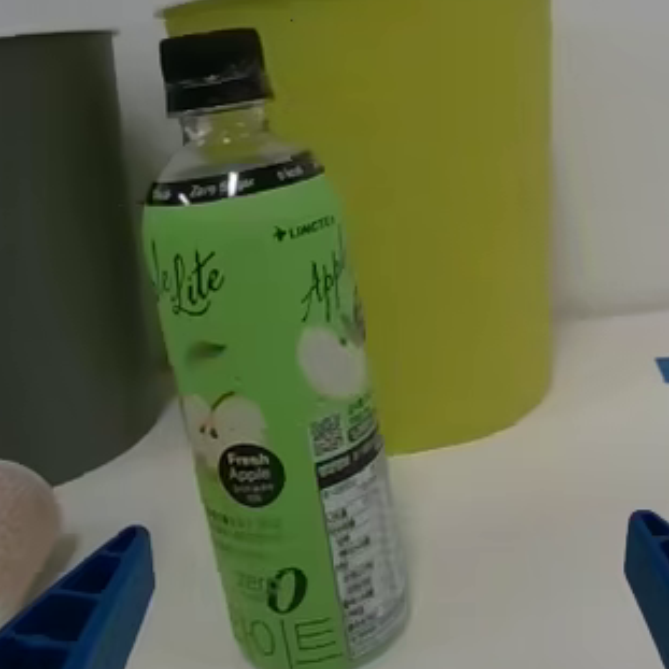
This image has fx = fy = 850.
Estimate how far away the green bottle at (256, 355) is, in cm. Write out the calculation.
Physical size ≈ 5.8 cm
Edge pixels: (175, 373), (362, 332)
Size in the image = √((362 − 175)² + (373 − 332)²) = 191 px
Depth = focal length × physical size ÷ size in the image = 850 × 5.8 ÷ 191 = 25.8 cm
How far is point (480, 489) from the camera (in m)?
0.383
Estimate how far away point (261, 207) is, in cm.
23.4
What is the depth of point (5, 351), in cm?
41.6
